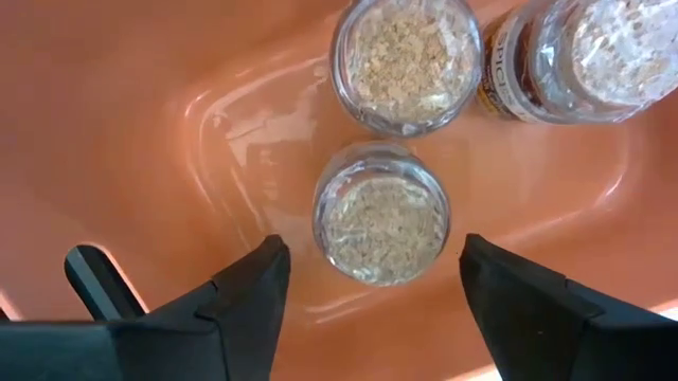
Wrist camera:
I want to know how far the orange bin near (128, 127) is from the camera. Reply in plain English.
That's 11.4 centimeters.

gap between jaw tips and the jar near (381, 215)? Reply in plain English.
I'd put it at 2.5 centimeters.

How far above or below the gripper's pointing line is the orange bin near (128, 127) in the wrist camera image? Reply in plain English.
It's 3.7 centimeters up.

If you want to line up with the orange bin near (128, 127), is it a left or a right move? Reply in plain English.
Should be left.

